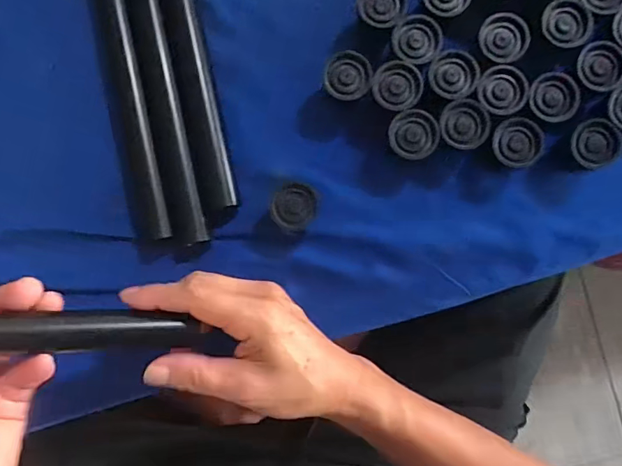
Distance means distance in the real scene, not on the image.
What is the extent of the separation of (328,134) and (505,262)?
16.6 centimetres

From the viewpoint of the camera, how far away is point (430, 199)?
0.35 meters

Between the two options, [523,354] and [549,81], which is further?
[523,354]

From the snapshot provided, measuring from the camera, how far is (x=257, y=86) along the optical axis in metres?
0.36

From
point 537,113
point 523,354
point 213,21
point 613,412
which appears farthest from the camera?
point 613,412

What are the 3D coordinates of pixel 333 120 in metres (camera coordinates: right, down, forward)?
(0.017, -0.087, 0.357)

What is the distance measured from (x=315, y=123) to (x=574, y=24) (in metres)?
0.19

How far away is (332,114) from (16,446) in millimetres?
302

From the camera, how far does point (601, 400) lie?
0.99m

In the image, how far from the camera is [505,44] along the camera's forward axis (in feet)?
1.07

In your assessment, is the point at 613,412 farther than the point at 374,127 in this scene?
Yes

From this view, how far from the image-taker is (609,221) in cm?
33.4

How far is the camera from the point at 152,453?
465mm

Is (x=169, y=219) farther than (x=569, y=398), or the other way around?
(x=569, y=398)

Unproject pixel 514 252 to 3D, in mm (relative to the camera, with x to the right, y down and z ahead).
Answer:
(154, 15, 352)

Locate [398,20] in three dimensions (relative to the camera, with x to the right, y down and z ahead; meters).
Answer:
(0.062, -0.151, 0.329)

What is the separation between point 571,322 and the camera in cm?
101.8

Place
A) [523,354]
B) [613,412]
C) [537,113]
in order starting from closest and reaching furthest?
[537,113] < [523,354] < [613,412]

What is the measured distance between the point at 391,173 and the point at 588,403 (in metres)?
0.94

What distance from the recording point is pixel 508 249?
35.3 centimetres

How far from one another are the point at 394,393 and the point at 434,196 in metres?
0.15

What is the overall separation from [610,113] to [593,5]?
0.08 m

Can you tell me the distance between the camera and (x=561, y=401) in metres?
1.01
